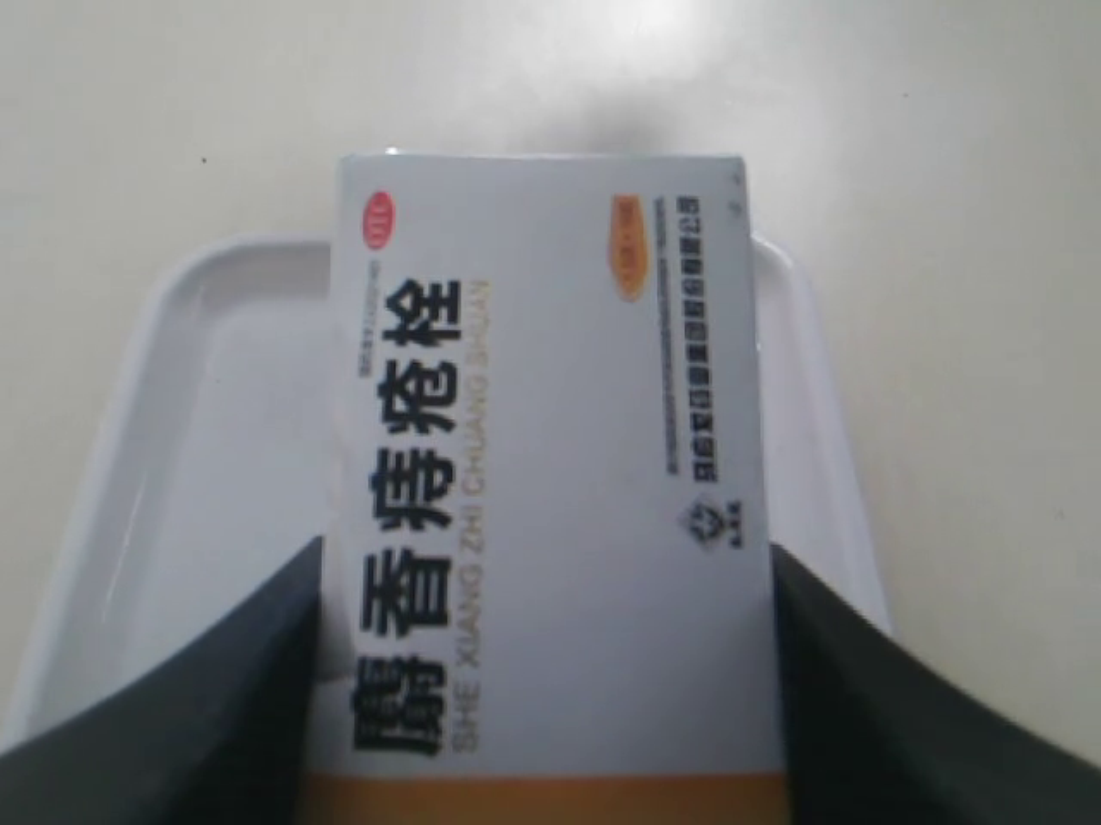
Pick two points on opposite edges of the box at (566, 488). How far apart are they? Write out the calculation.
Actual size ≈ 4.9 cm
Opposite edges: (338, 488), (762, 488)
Size in the image = 762 - 338 = 424 px
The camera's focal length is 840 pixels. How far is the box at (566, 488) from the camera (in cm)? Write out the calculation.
Depth = focal length * actual size / size in the image = 840 * 4.9 / 424 = 9.7 cm
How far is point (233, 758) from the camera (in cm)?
7.2
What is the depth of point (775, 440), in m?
0.224
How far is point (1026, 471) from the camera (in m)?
0.218
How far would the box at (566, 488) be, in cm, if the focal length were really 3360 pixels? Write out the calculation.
Depth = focal length * actual size / size in the image = 3360 * 4.9 / 424 = 38.8 cm
